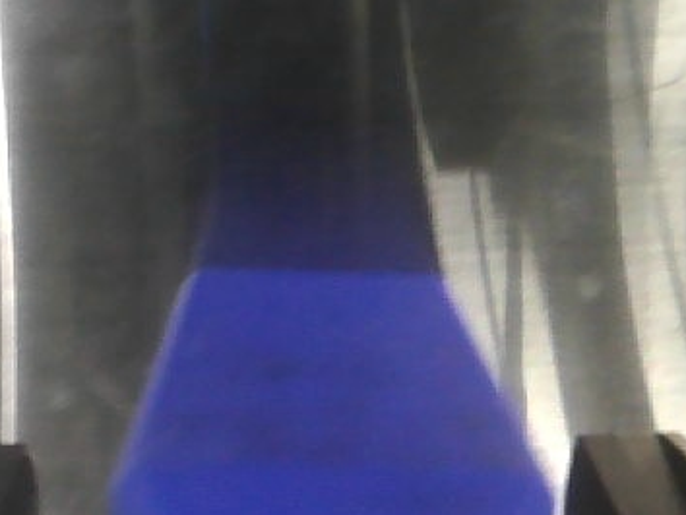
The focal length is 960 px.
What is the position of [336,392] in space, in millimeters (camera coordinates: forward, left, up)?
(109, 1, -15)

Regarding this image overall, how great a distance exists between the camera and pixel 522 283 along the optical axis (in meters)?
0.162

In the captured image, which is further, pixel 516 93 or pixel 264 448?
pixel 516 93

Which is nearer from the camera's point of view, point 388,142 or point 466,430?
point 466,430

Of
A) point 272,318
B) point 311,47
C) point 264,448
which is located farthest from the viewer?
point 311,47

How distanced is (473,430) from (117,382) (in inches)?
3.09

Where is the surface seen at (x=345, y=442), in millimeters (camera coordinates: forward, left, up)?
(99, 0, -19)

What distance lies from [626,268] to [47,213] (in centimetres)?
9.6

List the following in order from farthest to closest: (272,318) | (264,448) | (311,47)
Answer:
(311,47)
(272,318)
(264,448)

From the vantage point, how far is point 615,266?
0.530 ft

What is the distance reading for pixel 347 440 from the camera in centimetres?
10.0

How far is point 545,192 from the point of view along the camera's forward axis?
15.8 cm

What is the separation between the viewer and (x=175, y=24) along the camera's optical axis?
14.9 cm

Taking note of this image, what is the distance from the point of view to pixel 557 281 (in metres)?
0.162

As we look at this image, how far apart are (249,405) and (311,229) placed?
57 millimetres

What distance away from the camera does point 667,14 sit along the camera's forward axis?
0.152 meters

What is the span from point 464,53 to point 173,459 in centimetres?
8.7

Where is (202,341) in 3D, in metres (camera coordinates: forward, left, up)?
(0.120, 0.018, -0.011)

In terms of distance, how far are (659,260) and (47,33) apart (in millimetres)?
106

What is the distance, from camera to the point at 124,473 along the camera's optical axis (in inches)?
3.69

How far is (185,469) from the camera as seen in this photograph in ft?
0.303

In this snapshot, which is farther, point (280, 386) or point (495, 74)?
point (495, 74)

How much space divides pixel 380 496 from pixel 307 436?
11 millimetres
